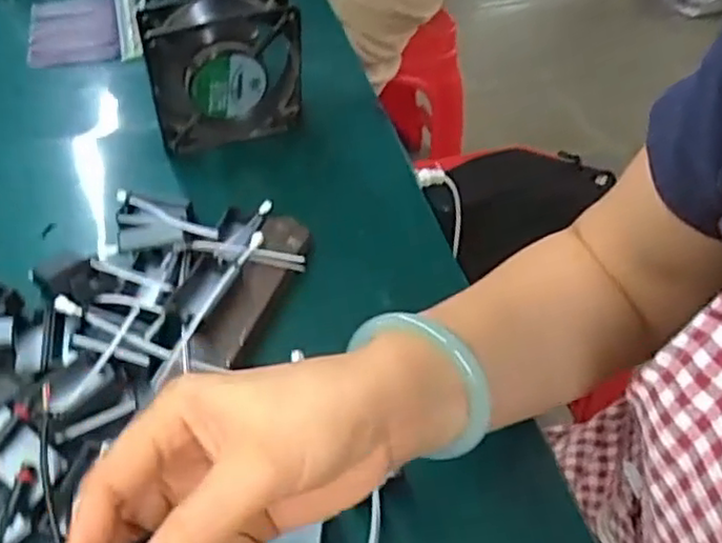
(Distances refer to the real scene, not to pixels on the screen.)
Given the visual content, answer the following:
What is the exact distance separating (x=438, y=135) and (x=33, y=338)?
1075 millimetres

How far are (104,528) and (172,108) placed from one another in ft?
1.309

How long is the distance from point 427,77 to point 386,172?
2.441 feet

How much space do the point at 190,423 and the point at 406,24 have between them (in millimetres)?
1013

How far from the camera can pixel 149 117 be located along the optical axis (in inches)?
23.95

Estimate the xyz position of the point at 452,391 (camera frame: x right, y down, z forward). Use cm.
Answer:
(3.6, 5.0, 30.5)

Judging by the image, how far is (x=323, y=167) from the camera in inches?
23.46

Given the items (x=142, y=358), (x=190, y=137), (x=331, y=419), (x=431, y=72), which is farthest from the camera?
(x=431, y=72)

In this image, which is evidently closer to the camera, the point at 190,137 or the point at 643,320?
the point at 643,320

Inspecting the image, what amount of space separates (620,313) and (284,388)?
21.0 centimetres

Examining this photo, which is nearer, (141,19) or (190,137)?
(141,19)

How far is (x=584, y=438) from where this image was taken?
0.487m

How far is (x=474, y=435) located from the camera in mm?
313

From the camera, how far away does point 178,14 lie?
49.9cm

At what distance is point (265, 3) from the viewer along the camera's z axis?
508mm

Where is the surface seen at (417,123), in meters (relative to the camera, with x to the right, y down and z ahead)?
(0.125, -0.357, 1.695)

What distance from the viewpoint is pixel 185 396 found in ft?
0.861

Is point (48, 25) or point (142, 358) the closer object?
point (142, 358)

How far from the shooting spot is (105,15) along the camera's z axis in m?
0.734

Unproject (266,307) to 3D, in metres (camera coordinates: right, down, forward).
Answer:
(-0.064, 0.023, 0.450)

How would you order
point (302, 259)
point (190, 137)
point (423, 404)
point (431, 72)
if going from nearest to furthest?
point (423, 404) → point (302, 259) → point (190, 137) → point (431, 72)

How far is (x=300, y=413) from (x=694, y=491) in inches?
5.45

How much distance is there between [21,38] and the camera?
0.840m
